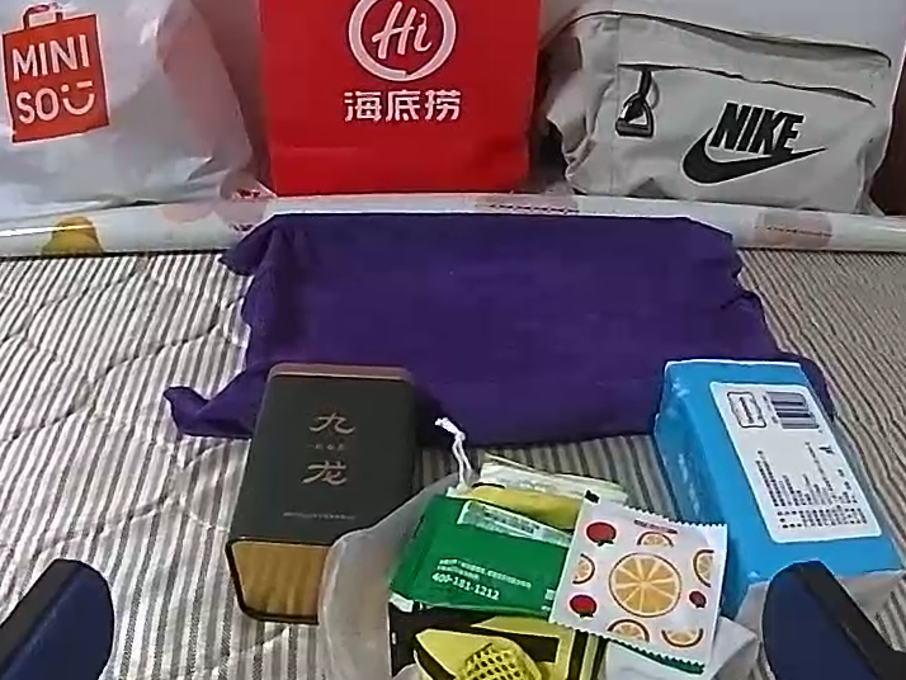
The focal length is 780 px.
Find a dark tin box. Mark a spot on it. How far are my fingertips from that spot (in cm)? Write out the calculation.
Where the fingertips would meet: pixel (438, 548), depth ~ 13.1 cm
Dark tin box: pixel (321, 478), depth ~ 34.1 cm
Forward = object depth - fingertip depth = 34.1 - 13.1 = 21.0 cm
Right of the fingertips ~ -5.2 cm
Down from the fingertips ~ 2.5 cm
Distance = sqrt(forward**2 + right**2 + down**2) = sqrt(21.0**2 + (-5.2)**2 + 2.5**2) = 21.8 cm
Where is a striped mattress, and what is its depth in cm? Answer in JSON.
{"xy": [72, 478], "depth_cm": 40.9}
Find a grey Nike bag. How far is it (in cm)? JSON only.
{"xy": [720, 116], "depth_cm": 62.6}
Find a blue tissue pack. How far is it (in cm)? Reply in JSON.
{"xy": [770, 478], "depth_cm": 35.3}
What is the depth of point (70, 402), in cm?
46.1
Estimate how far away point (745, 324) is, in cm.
51.1
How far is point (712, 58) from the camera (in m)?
0.622
